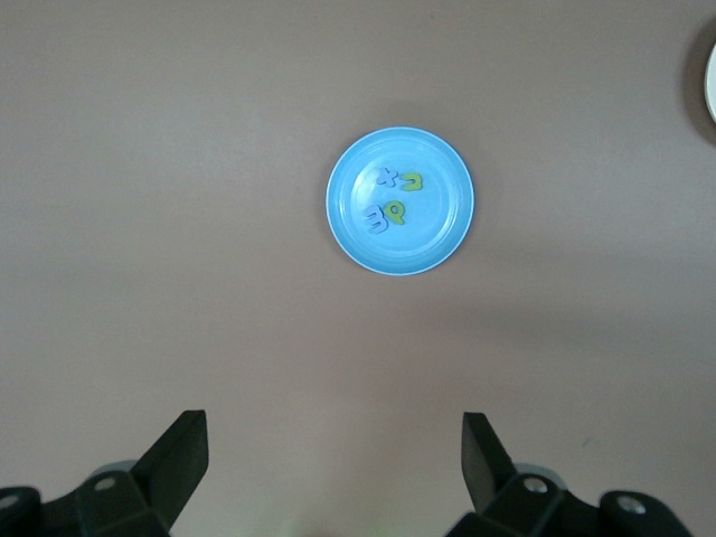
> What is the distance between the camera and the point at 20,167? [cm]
Seen from the camera, the point at 20,167 lies at a depth of 63.2 centimetres.
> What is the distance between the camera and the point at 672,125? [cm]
Seen from the camera, the point at 672,125 lies at a depth of 57.4 centimetres.
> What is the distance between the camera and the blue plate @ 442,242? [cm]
Seen from the camera, the blue plate @ 442,242 lies at a depth of 60.2 centimetres.
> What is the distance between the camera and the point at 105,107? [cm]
Seen from the camera, the point at 105,107 lies at a depth of 61.0 centimetres.
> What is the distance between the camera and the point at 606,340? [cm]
Seen from the camera, the point at 606,340 lies at a depth of 63.3 centimetres.
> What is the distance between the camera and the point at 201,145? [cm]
Seen from the camera, the point at 201,145 lies at a depth of 61.3 centimetres.
